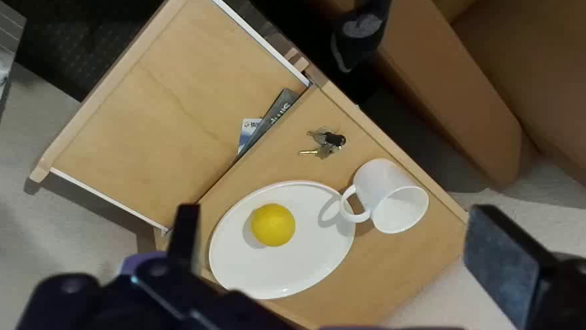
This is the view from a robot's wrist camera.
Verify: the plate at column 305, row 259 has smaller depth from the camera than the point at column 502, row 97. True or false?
true
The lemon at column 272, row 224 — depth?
The depth is 78.0 centimetres.
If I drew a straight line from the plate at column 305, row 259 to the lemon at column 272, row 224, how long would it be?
14.3 centimetres or so.
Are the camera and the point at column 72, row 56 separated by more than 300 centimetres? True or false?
false
